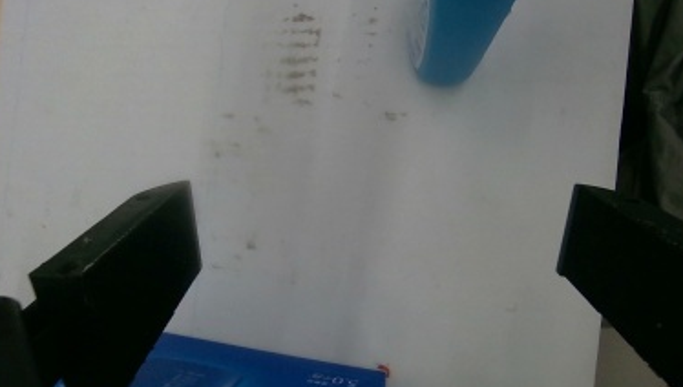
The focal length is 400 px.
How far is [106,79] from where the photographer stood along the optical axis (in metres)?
0.320

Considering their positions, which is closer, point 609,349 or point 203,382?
point 203,382

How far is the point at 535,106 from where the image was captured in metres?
0.285

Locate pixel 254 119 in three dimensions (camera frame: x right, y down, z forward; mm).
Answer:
(-68, -58, 307)

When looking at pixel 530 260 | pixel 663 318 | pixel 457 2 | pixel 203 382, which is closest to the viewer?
pixel 663 318

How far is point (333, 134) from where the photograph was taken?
0.300 m

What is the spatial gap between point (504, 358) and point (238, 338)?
19.6 centimetres

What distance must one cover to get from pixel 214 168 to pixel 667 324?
0.952ft

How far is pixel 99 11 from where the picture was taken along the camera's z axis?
32.2 cm

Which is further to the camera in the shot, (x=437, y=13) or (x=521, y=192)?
(x=521, y=192)

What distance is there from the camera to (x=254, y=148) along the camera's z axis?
1.004ft

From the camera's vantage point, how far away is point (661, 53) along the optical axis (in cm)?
38.4

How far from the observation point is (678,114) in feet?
1.234

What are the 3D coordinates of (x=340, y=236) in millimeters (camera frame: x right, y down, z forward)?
(-1, 32, 298)

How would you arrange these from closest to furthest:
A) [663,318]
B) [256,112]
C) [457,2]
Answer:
[663,318]
[457,2]
[256,112]

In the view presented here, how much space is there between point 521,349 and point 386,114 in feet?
0.639

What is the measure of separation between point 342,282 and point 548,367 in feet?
0.514

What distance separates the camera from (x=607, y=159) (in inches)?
11.01

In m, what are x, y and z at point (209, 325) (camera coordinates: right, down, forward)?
(-0.103, 0.102, 0.307)

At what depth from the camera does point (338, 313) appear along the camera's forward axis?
297mm

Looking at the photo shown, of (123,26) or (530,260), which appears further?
(123,26)

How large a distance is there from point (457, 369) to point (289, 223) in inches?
6.36

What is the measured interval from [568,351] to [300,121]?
254mm
